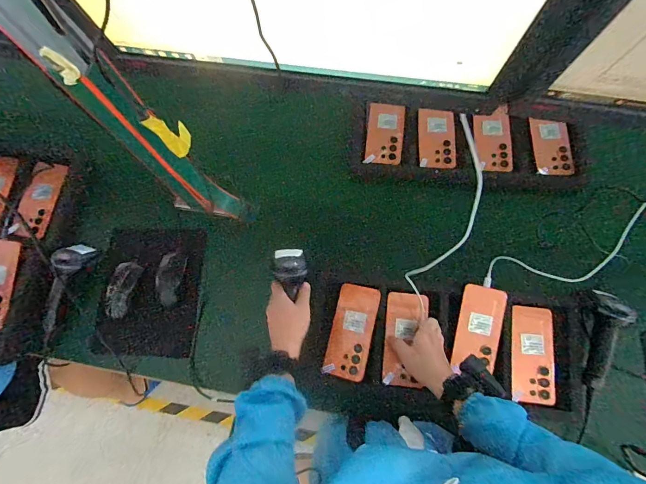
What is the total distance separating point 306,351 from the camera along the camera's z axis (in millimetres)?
668

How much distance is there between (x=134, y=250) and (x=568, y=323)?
0.836 metres

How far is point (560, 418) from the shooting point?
0.637m

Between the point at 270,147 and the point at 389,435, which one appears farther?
the point at 270,147

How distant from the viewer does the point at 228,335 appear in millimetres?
707

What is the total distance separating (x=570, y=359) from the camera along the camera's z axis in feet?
2.168

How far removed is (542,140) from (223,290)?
28.67 inches

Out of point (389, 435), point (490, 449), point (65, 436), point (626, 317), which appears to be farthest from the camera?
point (65, 436)

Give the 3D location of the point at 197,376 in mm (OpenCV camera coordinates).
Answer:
(-239, 257, 687)

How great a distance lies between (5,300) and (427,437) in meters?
0.789

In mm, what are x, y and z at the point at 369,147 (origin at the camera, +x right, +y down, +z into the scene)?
(99, -204, 782)

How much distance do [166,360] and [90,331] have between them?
0.153 m

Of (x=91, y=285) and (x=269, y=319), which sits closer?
(x=269, y=319)

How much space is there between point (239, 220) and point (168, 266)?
0.167 meters

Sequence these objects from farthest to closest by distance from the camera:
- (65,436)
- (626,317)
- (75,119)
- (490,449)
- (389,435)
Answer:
(65,436) > (75,119) > (626,317) > (389,435) > (490,449)

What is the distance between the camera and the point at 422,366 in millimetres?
567

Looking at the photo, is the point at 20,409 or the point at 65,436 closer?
the point at 20,409

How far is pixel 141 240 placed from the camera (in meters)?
0.720

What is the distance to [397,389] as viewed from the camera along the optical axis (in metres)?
0.645

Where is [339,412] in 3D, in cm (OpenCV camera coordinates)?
(2.9, 30.0, 63.8)

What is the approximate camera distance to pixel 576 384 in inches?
25.59

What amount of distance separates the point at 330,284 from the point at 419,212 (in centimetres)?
23.5

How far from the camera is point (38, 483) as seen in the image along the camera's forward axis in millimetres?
1287
